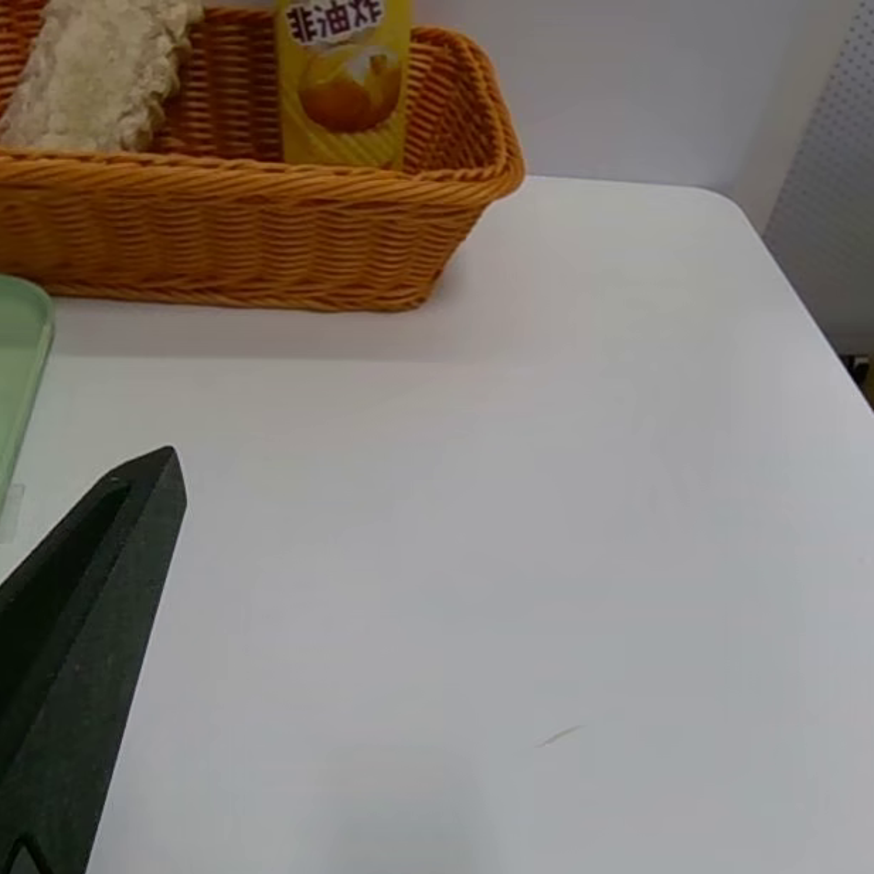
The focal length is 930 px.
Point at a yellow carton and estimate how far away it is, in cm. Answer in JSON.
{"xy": [320, 125], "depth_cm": 43.6}
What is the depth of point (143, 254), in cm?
42.4
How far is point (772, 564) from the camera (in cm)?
38.6
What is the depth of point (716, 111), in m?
0.591
